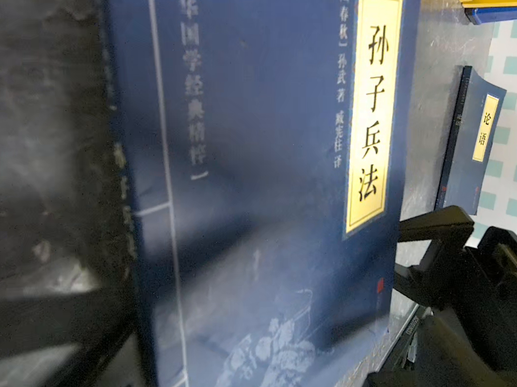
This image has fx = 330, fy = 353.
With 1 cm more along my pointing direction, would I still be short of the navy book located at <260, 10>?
yep

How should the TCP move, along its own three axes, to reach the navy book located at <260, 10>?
left by 0.5 cm; up by 7.9 cm; forward by 3.1 cm

